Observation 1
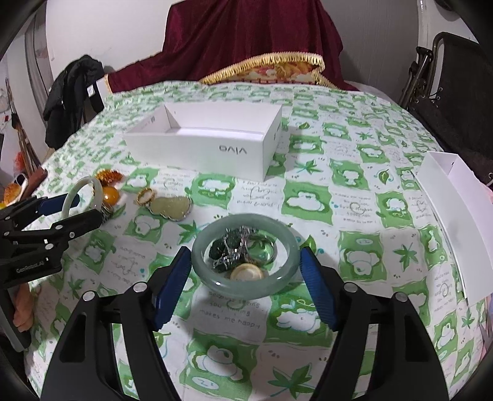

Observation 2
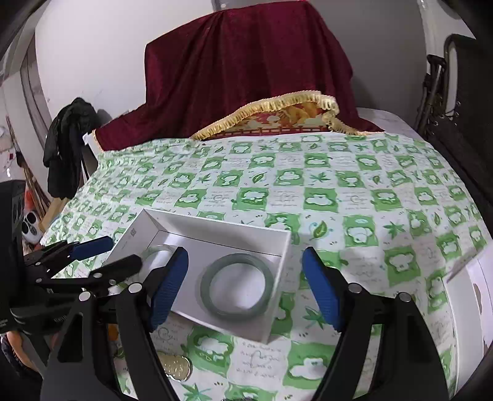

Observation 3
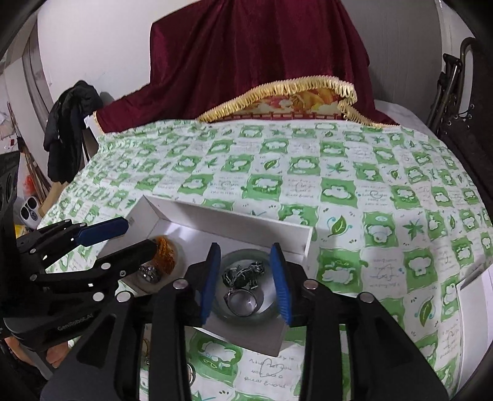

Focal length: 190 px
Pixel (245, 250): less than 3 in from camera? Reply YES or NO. NO
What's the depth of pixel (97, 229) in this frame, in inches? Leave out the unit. 5.3
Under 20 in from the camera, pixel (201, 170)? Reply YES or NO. YES
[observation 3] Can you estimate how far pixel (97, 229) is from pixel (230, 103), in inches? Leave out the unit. 13.5
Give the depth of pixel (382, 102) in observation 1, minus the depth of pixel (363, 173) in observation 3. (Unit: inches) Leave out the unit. 5.3
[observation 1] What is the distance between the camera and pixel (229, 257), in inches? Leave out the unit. 4.9
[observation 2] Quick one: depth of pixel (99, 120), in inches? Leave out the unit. 29.0
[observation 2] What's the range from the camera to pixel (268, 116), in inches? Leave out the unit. 15.4
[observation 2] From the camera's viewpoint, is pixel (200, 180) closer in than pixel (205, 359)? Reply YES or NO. NO
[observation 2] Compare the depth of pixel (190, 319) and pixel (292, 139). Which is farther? pixel (292, 139)
